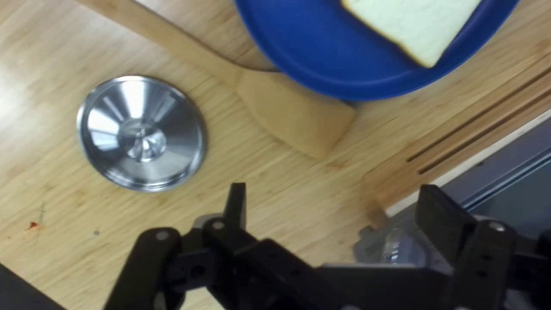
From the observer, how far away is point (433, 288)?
8.7cm

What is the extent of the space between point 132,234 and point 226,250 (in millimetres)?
310

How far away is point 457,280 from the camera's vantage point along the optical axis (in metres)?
0.079

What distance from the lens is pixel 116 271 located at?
0.392 meters

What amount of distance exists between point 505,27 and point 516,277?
26.3cm

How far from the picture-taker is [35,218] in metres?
0.347

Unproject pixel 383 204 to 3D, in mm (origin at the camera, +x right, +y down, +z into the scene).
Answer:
(108, 48, 317)

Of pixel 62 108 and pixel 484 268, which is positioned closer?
pixel 484 268

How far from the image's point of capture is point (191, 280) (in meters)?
0.114

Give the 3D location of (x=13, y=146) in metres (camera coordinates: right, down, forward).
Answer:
(-0.253, -0.010, 0.306)

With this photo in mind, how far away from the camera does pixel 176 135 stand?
12.05 inches

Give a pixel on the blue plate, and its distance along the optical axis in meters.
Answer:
(323, 56), 0.284 meters

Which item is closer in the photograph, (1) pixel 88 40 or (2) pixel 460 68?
(1) pixel 88 40

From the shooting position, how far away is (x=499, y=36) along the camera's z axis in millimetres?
288

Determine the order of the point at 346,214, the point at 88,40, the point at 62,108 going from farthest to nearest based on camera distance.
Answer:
the point at 346,214, the point at 62,108, the point at 88,40

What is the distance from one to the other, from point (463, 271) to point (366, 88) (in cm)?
23.3

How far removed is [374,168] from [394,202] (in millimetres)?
52

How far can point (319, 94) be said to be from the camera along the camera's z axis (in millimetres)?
294
